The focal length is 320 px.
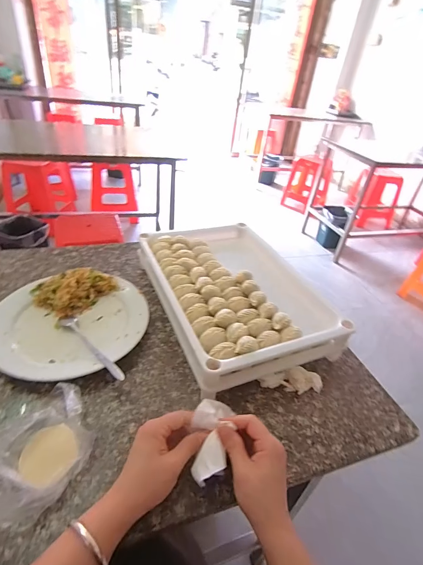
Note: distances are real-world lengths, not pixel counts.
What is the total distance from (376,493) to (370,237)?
1.810 m

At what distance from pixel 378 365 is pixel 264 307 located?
4.810 ft

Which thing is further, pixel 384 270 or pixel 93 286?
pixel 384 270

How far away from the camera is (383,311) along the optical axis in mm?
1776

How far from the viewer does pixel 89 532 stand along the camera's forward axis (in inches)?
11.13

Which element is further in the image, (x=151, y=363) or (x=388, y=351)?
(x=388, y=351)

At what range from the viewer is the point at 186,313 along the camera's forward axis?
495 millimetres

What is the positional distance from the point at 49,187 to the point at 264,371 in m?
2.043

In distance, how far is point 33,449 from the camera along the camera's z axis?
0.369m

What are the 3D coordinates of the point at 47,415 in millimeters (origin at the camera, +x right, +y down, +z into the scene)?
(-206, 167, 396)

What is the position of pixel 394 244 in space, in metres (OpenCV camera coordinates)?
(1.398, -0.292, 2.418)

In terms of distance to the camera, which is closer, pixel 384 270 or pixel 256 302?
pixel 256 302

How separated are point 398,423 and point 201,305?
1.097ft

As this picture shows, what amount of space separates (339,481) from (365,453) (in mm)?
1016

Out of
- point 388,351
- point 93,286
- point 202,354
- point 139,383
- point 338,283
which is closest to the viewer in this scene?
point 202,354

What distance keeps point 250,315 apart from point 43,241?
157.4cm

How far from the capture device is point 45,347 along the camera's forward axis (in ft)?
1.608

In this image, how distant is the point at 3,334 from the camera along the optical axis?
49.3 centimetres

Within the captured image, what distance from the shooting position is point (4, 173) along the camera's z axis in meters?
2.010

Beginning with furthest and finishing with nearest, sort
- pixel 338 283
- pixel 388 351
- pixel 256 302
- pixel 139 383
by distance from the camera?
1. pixel 338 283
2. pixel 388 351
3. pixel 256 302
4. pixel 139 383

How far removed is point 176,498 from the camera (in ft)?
1.179

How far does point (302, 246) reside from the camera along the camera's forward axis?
8.191 feet

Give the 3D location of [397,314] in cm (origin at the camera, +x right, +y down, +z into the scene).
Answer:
(105.4, 18.1, 179.4)
